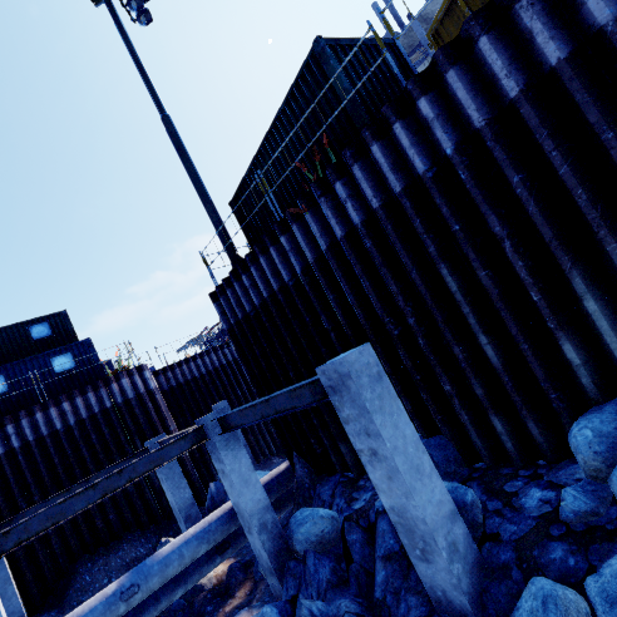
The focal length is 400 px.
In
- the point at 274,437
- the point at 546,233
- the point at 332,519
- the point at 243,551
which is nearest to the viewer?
the point at 546,233

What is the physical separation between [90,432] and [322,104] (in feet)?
49.2

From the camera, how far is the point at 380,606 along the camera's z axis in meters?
6.29

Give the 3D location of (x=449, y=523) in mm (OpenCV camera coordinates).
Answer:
(1788, 2781, 5317)

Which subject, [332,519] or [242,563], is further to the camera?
[242,563]

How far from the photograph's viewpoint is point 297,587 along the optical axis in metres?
8.17

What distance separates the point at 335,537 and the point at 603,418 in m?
5.23

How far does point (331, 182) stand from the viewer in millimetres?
7815

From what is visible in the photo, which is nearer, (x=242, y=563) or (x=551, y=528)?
(x=551, y=528)

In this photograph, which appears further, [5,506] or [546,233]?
[5,506]

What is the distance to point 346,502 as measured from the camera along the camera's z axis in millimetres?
8646

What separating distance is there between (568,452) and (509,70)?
538 cm

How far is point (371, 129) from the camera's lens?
271 inches

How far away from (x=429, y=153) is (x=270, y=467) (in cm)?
2006

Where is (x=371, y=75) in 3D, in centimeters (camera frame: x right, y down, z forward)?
(129, -491, 869)

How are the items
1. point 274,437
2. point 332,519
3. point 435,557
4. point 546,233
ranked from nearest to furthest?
point 435,557 → point 546,233 → point 332,519 → point 274,437

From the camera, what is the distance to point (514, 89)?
17.5ft

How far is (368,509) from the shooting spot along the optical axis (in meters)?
7.86

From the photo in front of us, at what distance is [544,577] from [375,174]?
612cm

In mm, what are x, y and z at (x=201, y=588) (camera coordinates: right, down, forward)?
(-3065, 7903, 10977)

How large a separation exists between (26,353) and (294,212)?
18.7 metres

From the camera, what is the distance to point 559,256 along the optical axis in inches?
217

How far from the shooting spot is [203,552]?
9.84 m
